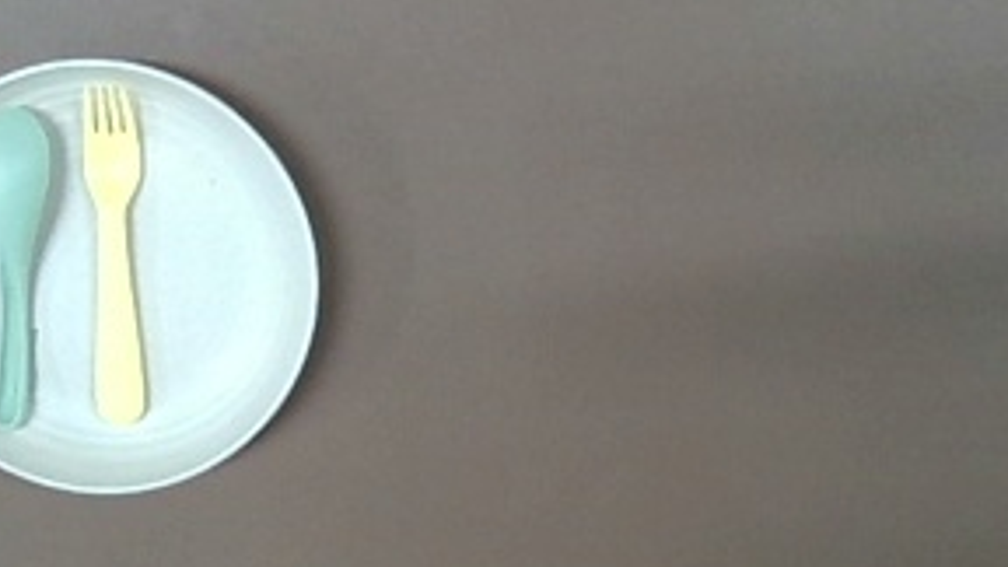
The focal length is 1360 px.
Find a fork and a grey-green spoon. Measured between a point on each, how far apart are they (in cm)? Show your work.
Fork: at (106, 106), depth ≈ 61.0 cm
Grey-green spoon: at (15, 141), depth ≈ 60.0 cm
Gap across the image ≈ 4.2 cm
Depth gap = 61.0 - 60.0 = 1.0 cm
Total distance = √(gap across the image² + depth gap²) = √(4.2² + 1.0²) = 4.3 cm
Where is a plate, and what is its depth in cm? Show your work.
Location: (225, 243)
Edge pixels: (98, 61), (98, 491)
Span in the image = 491 - 61 = 430 px
Real span ≈ 19.9 cm
Distance = focal length × real span / span in the image = 1360 × 19.9 / 430 = 62.9 cm
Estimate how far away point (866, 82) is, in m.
0.61
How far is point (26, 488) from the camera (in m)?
0.65
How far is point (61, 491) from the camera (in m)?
0.65
